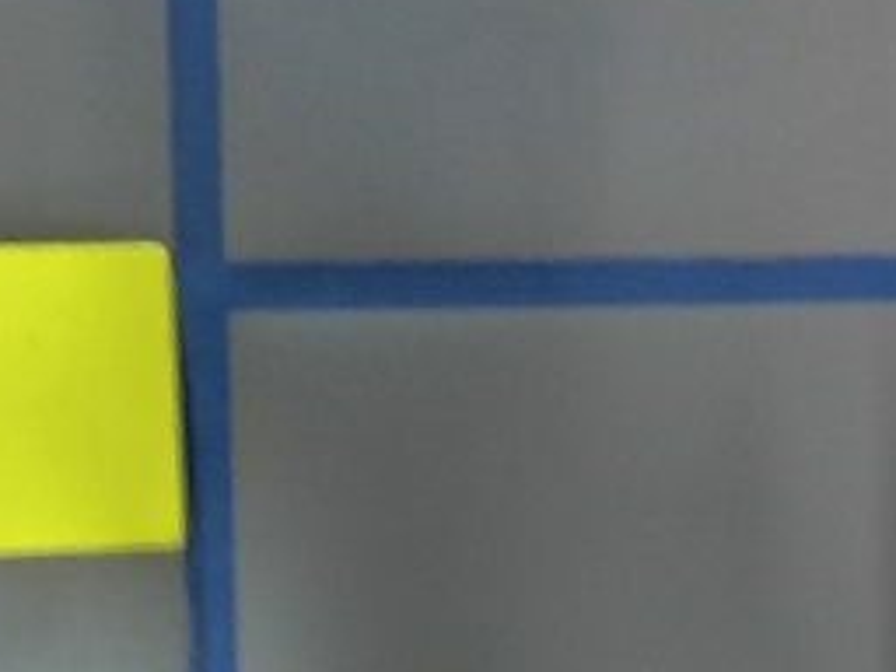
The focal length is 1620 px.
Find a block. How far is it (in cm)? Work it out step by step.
Pixel: (26, 355)
Edges: (21, 242), (32, 553)
Size in the image = √((32 - 21)² + (553 - 242)²) = 311 px
True size ≈ 5.2 cm
Depth = focal length · true size / size in the image = 1620 · 5.2 / 311 = 27.1 cm
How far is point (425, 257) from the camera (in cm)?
32.6
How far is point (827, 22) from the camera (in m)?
0.332
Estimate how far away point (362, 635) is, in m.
0.328
